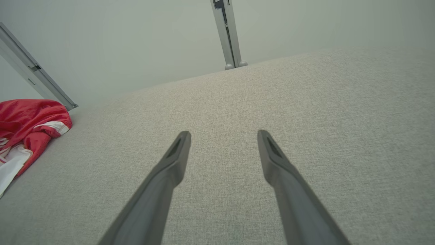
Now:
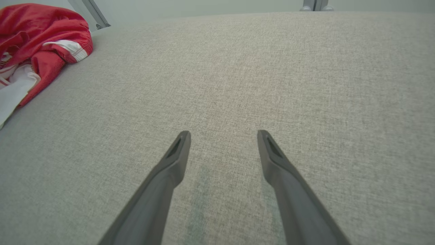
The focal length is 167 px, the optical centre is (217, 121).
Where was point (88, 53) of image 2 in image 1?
[69, 128]
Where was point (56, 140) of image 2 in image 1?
[58, 186]
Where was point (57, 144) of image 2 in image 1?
[59, 188]
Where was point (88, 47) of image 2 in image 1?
[69, 123]
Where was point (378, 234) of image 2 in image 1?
[233, 163]
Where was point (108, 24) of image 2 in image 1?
[76, 105]
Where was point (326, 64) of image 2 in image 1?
[217, 101]
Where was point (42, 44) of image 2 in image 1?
[33, 127]
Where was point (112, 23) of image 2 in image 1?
[80, 104]
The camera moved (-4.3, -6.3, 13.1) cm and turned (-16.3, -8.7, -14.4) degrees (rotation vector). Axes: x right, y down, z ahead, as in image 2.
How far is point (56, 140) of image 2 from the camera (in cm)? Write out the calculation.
Same point in image 1: (58, 186)
Lens distortion: too large to triangulate
Depth by eye ≈ 19.5 cm
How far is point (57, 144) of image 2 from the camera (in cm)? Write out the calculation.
Same point in image 1: (59, 188)
Lens distortion: too large to triangulate
Depth by eye ≈ 19.0 cm
